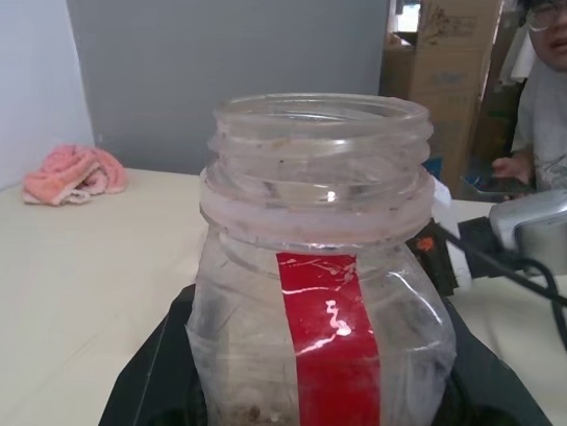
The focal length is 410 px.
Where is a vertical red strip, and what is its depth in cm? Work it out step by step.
Location: (328, 321)
Opposite edges: (298, 380), (379, 371)
Size in pixels = sqrt((379 - 298)**2 + (380 - 371)**2) = 81 px
Real size ~ 1.1 cm
Distance from the camera = focal length * real size / size in pixels = 410 * 1.1 / 81 = 5.6 cm
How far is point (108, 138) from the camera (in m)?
0.81
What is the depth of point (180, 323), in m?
0.07
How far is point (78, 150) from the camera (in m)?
0.65
